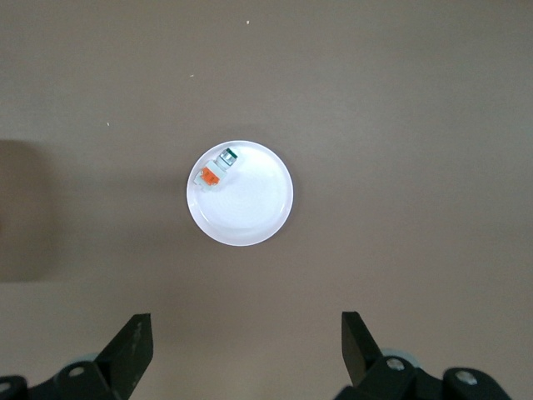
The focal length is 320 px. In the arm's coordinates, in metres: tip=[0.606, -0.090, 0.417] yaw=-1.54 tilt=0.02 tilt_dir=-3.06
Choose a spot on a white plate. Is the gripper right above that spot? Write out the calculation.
White plate: pixel (246, 207)
Spot straight below the gripper: (259, 203)
Error right in the picture: about -0.022 m
Error up in the picture: about -0.007 m
Picture right, in the arm's axes = (cos(yaw), sin(yaw)) = (cos(-1.54), sin(-1.54)) = (0.031, -1.000)
Picture up, in the arm's axes = (-sin(yaw), cos(yaw)) = (1.000, 0.031)
Move = error right * picture right + error up * picture up = -0.022 * (0.031, -1.000) + (-0.007) * (1.000, 0.031) = (-0.008, 0.022) m
Target = tip + move = (0.606, -0.090) + (-0.008, 0.022) = (0.598, -0.068) m
Distance to move = sqrt((-0.008)^2 + 0.022^2) = 0.023 m
Lined up (within 0.02 m)? 0.023 >= 0.02, so no
